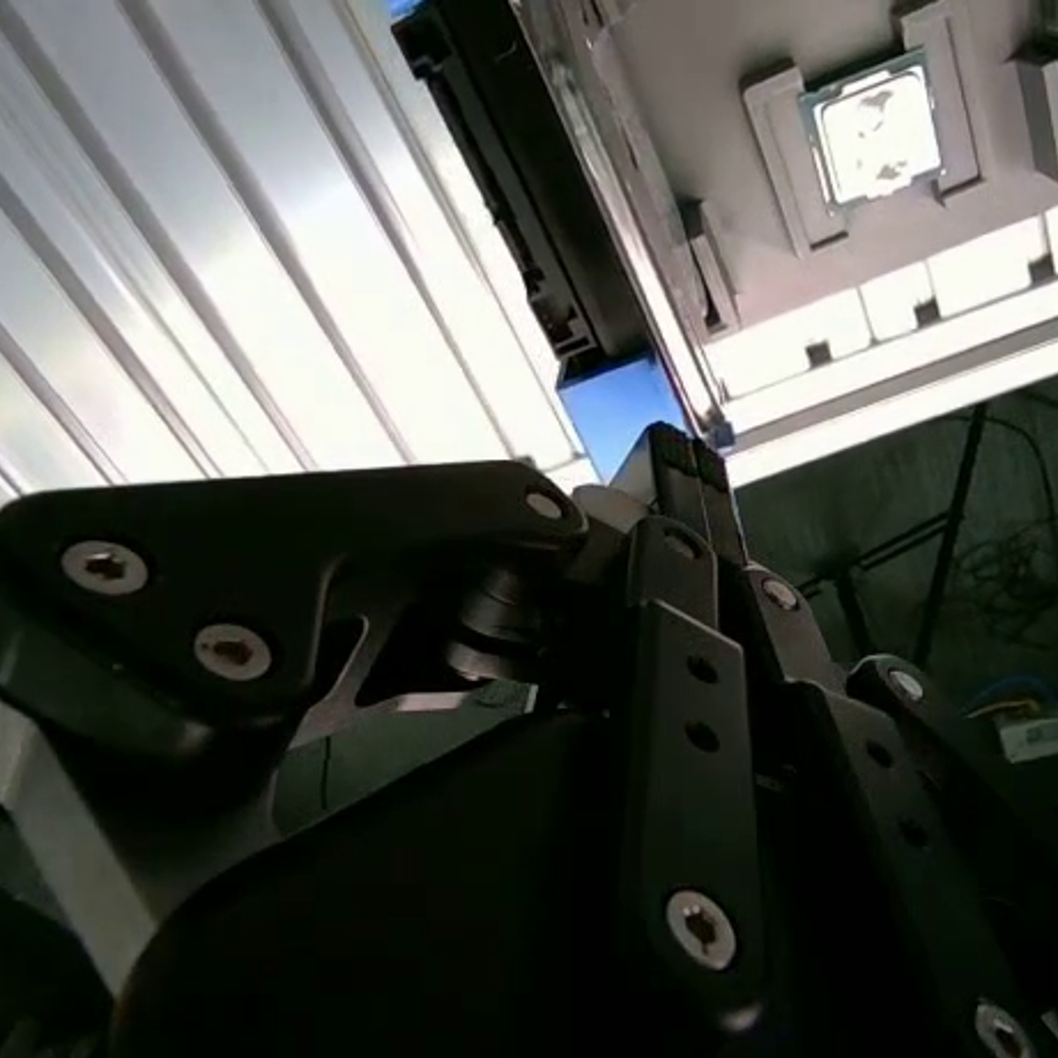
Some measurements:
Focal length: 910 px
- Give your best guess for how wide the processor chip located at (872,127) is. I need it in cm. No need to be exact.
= 4
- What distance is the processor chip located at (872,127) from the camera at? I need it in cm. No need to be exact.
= 27
